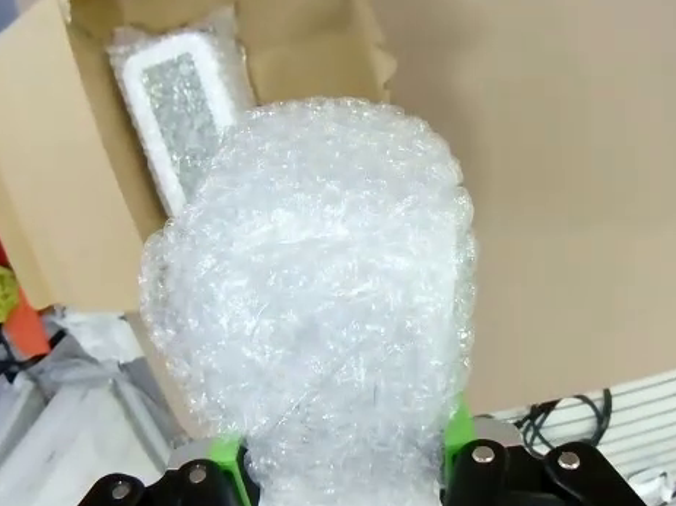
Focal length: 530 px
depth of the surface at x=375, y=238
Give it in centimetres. About 10.5 centimetres.
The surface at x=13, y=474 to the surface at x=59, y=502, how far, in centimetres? About 18.6 centimetres.
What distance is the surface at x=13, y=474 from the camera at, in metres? About 1.264 metres.
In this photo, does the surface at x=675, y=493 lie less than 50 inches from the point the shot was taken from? Yes.
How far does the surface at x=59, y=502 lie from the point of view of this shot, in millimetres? About 1224 millimetres.
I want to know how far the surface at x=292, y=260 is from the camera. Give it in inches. About 4.2 inches.
